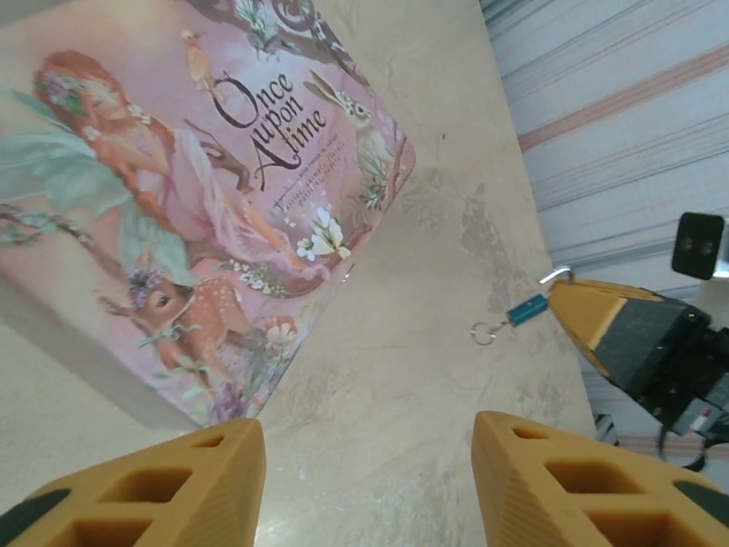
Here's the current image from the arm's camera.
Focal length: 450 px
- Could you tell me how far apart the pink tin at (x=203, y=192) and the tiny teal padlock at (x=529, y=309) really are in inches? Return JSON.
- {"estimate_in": 8.4}
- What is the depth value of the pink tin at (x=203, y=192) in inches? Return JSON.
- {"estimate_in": 8.3}
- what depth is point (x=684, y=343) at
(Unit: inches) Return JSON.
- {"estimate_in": 10.6}
